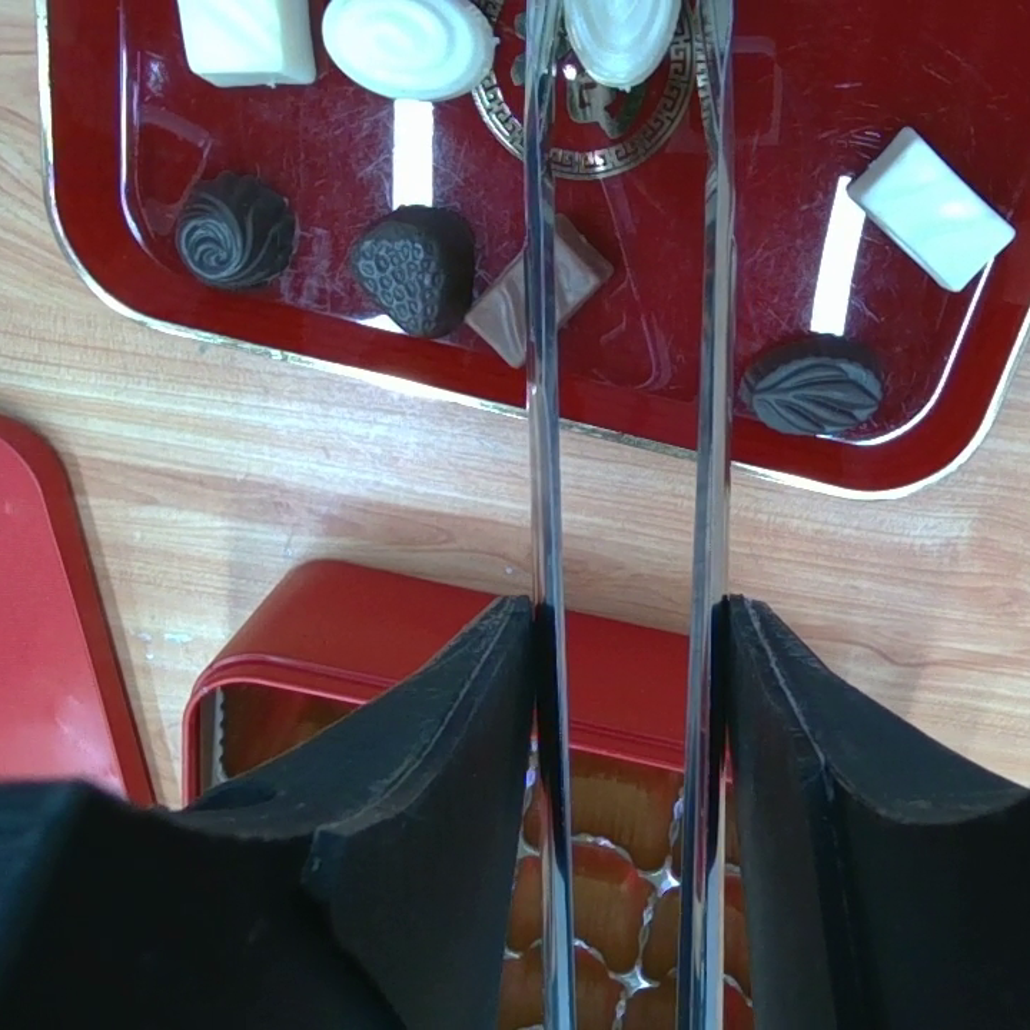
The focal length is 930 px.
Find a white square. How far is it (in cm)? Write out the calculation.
Pixel: (907, 190)
Endpoints: (877, 159), (984, 266)
Size in pixels = √((984 - 877)² + (266 - 159)²) = 151 px
Physical size ≈ 3.5 cm
Depth = focal length · physical size / size in pixels = 930 · 3.5 / 151 = 21.6 cm
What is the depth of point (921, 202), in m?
0.211
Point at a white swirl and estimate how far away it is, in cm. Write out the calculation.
Pixel: (412, 45)
Endpoints: (328, 50), (492, 50)
Size in pixels = 492 - 328 = 164 px
Physical size ≈ 3.9 cm
Depth = focal length · physical size / size in pixels = 930 · 3.9 / 164 = 22.1 cm
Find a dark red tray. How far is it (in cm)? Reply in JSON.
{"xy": [1003, 76], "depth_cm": 21.3}
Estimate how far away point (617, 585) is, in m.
0.280
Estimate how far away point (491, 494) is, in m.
0.270
